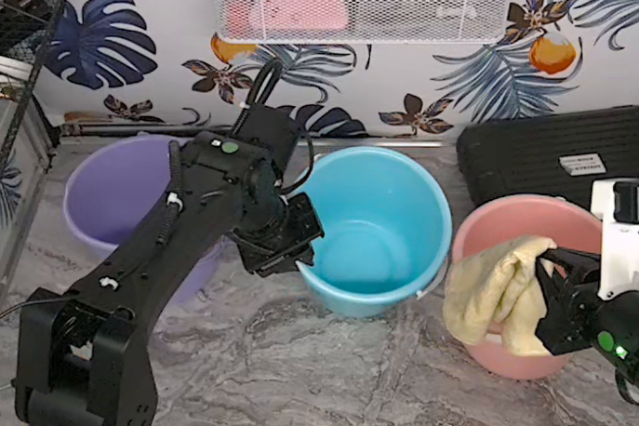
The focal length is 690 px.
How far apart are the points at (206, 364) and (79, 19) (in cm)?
56.8
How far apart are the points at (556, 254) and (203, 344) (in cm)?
57.0
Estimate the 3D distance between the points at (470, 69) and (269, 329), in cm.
53.7
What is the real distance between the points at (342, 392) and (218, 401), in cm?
16.9
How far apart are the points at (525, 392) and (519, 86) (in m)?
0.523
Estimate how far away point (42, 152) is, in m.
1.239
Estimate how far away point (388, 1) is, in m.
0.969
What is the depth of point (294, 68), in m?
1.149
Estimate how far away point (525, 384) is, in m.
0.954
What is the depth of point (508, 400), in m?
0.939
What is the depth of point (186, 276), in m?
0.609
